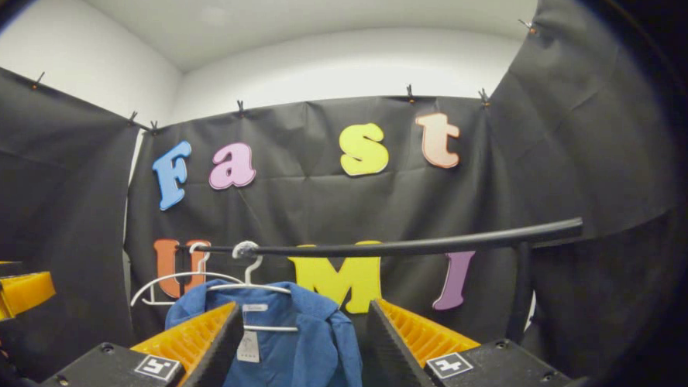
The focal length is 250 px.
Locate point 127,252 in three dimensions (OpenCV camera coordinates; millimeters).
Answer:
(-990, 305, 795)

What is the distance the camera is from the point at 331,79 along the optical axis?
1.758 meters

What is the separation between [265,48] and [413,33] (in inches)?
58.81

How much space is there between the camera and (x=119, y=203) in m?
0.715

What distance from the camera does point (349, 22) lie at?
1912 mm

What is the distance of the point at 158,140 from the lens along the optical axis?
40.87 inches

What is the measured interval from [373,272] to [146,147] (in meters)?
1.331

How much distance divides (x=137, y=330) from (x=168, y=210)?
65.4 centimetres

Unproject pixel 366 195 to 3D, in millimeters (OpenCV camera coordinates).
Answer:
(82, 8, 907)

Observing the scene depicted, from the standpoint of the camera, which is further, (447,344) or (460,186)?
(460,186)

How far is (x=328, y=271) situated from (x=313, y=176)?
0.404 meters

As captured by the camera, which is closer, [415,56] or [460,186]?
[460,186]

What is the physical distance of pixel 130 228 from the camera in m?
0.839

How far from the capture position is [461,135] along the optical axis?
0.996m

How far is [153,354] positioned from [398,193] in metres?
0.899

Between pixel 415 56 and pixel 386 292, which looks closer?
pixel 386 292

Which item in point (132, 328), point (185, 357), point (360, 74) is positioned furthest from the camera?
point (360, 74)

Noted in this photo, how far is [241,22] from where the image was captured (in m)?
1.651

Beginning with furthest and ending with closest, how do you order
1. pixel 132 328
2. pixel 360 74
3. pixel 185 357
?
pixel 360 74 → pixel 132 328 → pixel 185 357

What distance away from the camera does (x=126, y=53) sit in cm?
124.1

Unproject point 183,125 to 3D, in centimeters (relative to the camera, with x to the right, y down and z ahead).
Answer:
(-82.7, -42.6, 106.9)

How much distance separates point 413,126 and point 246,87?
155.8 cm

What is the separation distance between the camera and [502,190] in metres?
0.886
